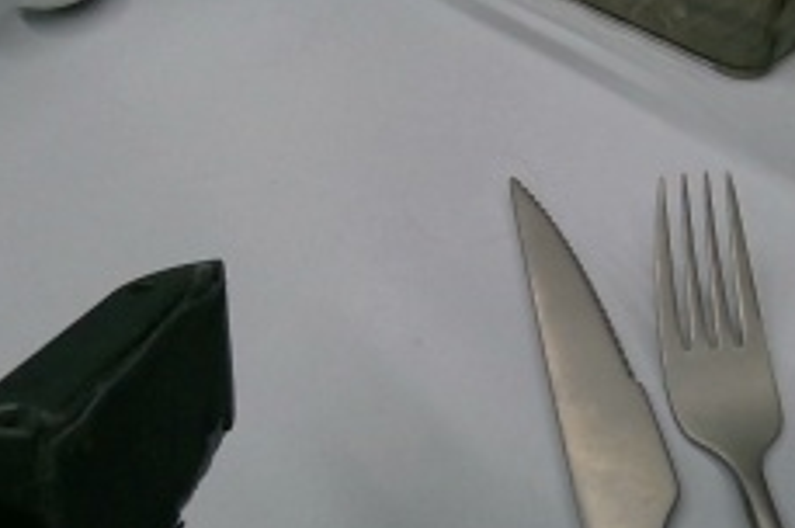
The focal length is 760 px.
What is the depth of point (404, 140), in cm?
23.3
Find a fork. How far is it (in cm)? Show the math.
Location: (713, 335)
Edge pixels: (685, 430), (780, 410)
Span in pixels = sqrt((780 - 685)^2 + (430 - 410)^2) = 97 px
Actual span ≈ 2.1 cm
Distance = focal length * actual span / span in pixels = 760 * 2.1 / 97 = 16.5 cm
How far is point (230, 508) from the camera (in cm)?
15.7
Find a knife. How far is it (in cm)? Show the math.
Location: (619, 470)
Edge pixels: (559, 425), (647, 406)
Span in pixels = sqrt((647 - 559)^2 + (425 - 406)^2) = 90 px
Actual span ≈ 1.9 cm
Distance = focal length * actual span / span in pixels = 760 * 1.9 / 90 = 16.0 cm
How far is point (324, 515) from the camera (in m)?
0.15
